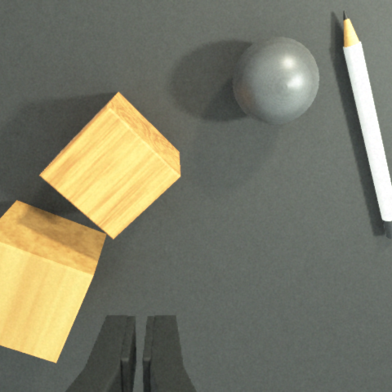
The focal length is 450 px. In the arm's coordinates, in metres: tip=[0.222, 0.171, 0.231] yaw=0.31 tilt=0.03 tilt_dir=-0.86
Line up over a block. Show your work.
Block: at (29, 281)
Spot straight below the gripper: (156, 182)
Gap right in the image ~ -0.064 m
Gap up in the image ~ -0.035 m
Image right, in the arm's axes = (cos(yaw), sin(yaw)) = (cos(0.31), sin(0.31)) = (0.952, 0.305)
Image up, in the arm's axes = (-sin(yaw), cos(yaw)) = (-0.305, 0.952)
Move = gap right * image right + gap up * image up = -0.064 * (0.952, 0.305) + (-0.035) * (-0.305, 0.952) = (-0.050, -0.053) m
Goal = tip + move = (0.222, 0.171) + (-0.050, -0.053) = (0.172, 0.118) m
Distance to move = sqrt((-0.050)**2 + (-0.053)**2) = 0.073 m
Lined up before the move (within 0.02 m)? 0.073 >= 0.02, so no
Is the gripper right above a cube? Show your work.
Cube: at (114, 166)
Spot straight below the gripper: (156, 182)
Gap right in the image ~ -0.019 m
Gap up in the image ~ 0.024 m
Image right, in the arm's axes = (cos(yaw), sin(yaw)) = (cos(0.31), sin(0.31)) = (0.952, 0.305)
Image up, in the arm's axes = (-sin(yaw), cos(yaw)) = (-0.305, 0.952)
Move = gap right * image right + gap up * image up = -0.019 * (0.952, 0.305) + 0.024 * (-0.305, 0.952) = (-0.025, 0.017) m
Goal = tip + move = (0.222, 0.171) + (-0.025, 0.017) = (0.197, 0.188) m
Distance to move = sqrt((-0.025)**2 + 0.017**2) = 0.030 m
Lined up (within 0.02 m)? 0.030 >= 0.02, so no
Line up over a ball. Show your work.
Ball: at (275, 80)
Spot straight below the gripper: (156, 182)
Gap right in the image ~ 0.056 m
Gap up in the image ~ 0.063 m
Image right, in the arm's axes = (cos(yaw), sin(yaw)) = (cos(0.31), sin(0.31)) = (0.952, 0.305)
Image up, in the arm's axes = (-sin(yaw), cos(yaw)) = (-0.305, 0.952)
Move = gap right * image right + gap up * image up = 0.056 * (0.952, 0.305) + 0.063 * (-0.305, 0.952) = (0.034, 0.077) m
Goal = tip + move = (0.222, 0.171) + (0.034, 0.077) = (0.256, 0.248) m
Distance to move = sqrt(0.034**2 + 0.077**2) = 0.084 m
Lined up before the move (within 0.02 m)? 0.084 >= 0.02, so no
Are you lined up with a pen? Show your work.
Pen: at (370, 129)
Spot straight below the gripper: (156, 182)
Gap right in the image ~ 0.119 m
Gap up in the image ~ 0.033 m
Image right, in the arm's axes = (cos(yaw), sin(yaw)) = (cos(0.31), sin(0.31)) = (0.952, 0.305)
Image up, in the arm's axes = (-sin(yaw), cos(yaw)) = (-0.305, 0.952)
Move = gap right * image right + gap up * image up = 0.119 * (0.952, 0.305) + 0.033 * (-0.305, 0.952) = (0.103, 0.068) m
Goal = tip + move = (0.222, 0.171) + (0.103, 0.068) = (0.325, 0.239) m
Distance to move = sqrt(0.103**2 + 0.068**2) = 0.123 m
Lined up (within 0.02 m)? 0.123 >= 0.02, so no
